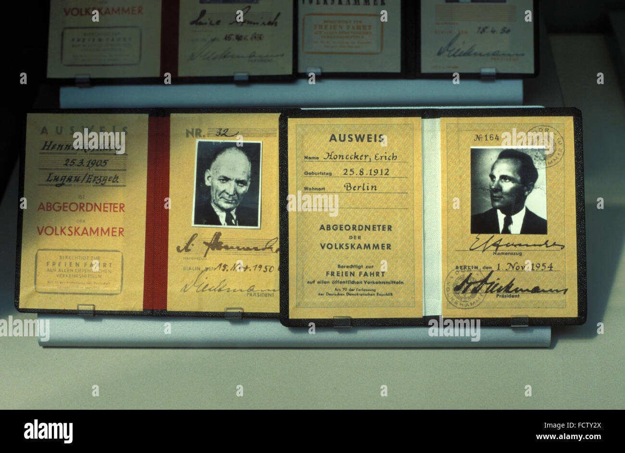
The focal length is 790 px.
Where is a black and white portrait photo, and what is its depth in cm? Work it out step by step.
Pixel: (227, 184)
Edge pixels: (226, 227), (228, 141)
Apparent size = √((228 - 226)² + (227 - 141)²) = 86 px
Physical size ≈ 4.5 cm
Distance from the camera = focal length × physical size / apparent size = 790 × 4.5 / 86 = 41.3 cm
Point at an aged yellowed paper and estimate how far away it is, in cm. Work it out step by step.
Pixel: (224, 212)
Edge pixels: (222, 113), (222, 312)
Apparent size = 312 - 113 = 199 px
Physical size ≈ 10.2 cm
Distance from the camera = focal length × physical size / apparent size = 790 × 10.2 / 199 = 40.5 cm
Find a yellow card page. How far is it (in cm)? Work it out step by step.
Pixel: (355, 217)
Edge pixels: (355, 118), (355, 317)
Apparent size = 317 - 118 = 199 px
Physical size ≈ 10.1 cm
Distance from the camera = focal length × physical size / apparent size = 790 × 10.1 / 199 = 40.1 cm
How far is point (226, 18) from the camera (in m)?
0.419
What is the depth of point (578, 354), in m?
0.400
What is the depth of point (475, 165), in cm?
40.1
